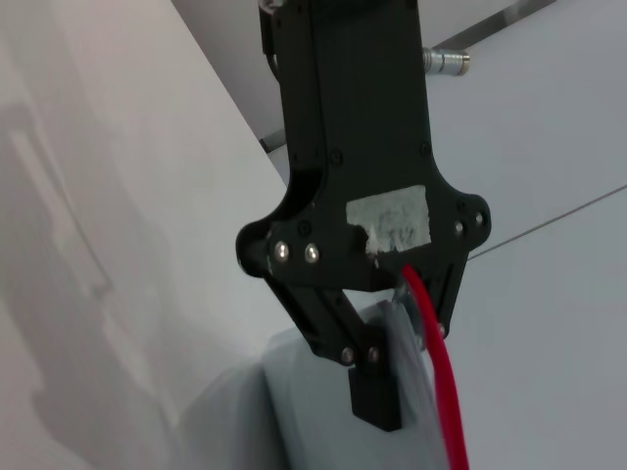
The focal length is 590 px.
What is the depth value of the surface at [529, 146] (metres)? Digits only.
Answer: 0.733
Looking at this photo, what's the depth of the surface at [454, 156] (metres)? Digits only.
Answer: 0.762
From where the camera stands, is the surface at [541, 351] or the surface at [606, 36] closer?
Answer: surface at [541, 351]
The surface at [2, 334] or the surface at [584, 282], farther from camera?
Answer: surface at [584, 282]
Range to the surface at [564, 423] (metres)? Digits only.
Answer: 0.514
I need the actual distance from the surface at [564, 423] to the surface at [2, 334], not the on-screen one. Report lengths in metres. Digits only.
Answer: 0.468
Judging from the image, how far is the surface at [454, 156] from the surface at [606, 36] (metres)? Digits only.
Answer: 0.271
